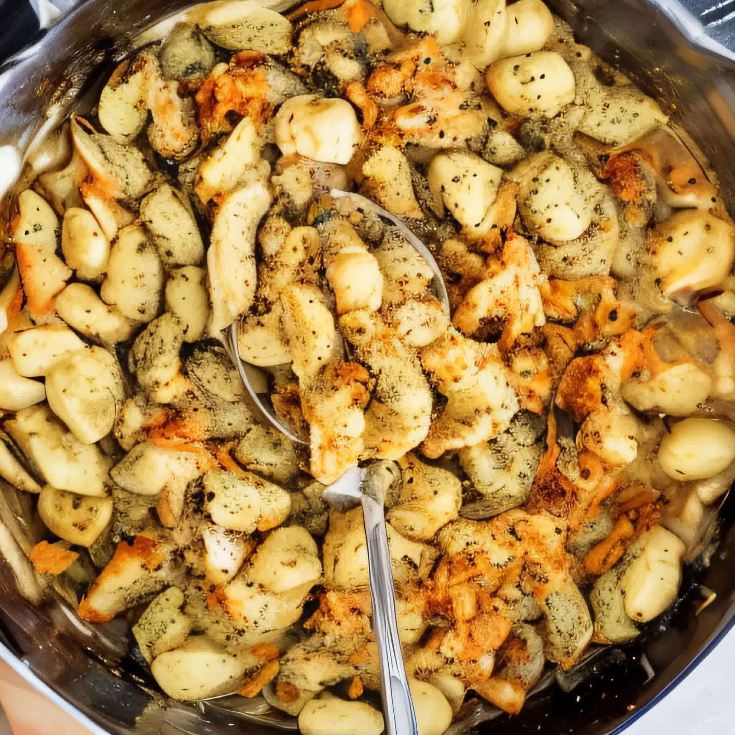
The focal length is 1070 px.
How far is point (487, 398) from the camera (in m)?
0.352
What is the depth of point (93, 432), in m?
0.350
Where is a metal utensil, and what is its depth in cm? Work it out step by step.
Location: (371, 512)
Edge pixels: (334, 189), (389, 733)
Span in the image = sqrt((389 - 334)^2 + (733 - 189)^2) = 547 px
Actual span: about 17.5 cm
Depth = focal length * actual span / span in the image = 1070 * 17.5 / 547 = 34.2 cm
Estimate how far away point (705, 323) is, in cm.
36.9
